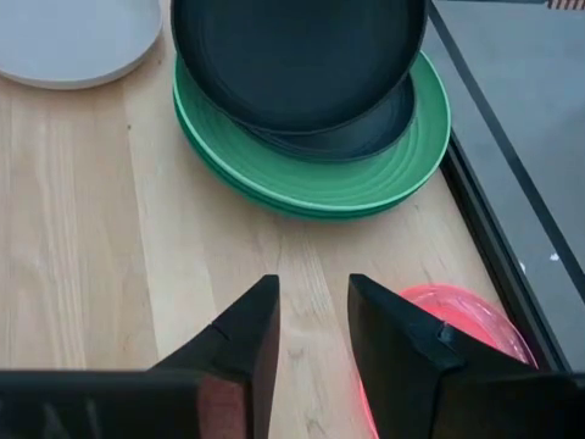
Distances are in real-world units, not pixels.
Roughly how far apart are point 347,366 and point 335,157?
0.540ft

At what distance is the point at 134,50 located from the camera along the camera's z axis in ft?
1.262

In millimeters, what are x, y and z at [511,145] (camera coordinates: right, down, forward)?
(929, -314, 1711)

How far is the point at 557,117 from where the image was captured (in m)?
1.867

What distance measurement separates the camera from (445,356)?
0.207 feet

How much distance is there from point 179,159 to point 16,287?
16.0cm

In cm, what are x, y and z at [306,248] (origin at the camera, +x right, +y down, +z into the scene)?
(1.1, 2.5, 33.9)

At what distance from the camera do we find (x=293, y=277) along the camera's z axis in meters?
0.325

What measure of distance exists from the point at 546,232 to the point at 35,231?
1728 mm

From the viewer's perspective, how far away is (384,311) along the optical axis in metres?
0.080

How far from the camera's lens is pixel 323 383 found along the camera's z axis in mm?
295

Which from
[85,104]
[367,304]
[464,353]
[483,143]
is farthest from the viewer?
[483,143]

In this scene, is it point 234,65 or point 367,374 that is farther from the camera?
point 234,65

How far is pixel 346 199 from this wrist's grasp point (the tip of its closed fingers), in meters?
0.206

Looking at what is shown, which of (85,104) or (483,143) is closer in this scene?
(85,104)

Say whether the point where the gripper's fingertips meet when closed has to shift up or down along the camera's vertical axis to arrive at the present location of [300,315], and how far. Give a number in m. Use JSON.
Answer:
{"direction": "down", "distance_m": 0.057}

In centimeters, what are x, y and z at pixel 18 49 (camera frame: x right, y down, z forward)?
(-25.6, -15.9, 35.2)

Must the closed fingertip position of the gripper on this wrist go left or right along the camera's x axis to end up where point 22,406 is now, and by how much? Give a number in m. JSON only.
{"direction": "left", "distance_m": 0.029}

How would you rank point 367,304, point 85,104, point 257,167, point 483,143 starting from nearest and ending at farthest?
point 367,304
point 257,167
point 85,104
point 483,143

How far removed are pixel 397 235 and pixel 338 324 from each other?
0.341 ft

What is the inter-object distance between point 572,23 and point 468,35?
73.2 centimetres

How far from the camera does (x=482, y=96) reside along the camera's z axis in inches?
71.09

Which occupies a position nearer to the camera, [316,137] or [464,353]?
[464,353]

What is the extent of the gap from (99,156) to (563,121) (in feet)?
6.976

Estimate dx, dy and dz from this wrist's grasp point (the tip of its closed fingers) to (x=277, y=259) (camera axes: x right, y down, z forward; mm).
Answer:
(-18, 14, 219)

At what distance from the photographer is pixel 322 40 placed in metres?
0.329

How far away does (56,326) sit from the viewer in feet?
0.872
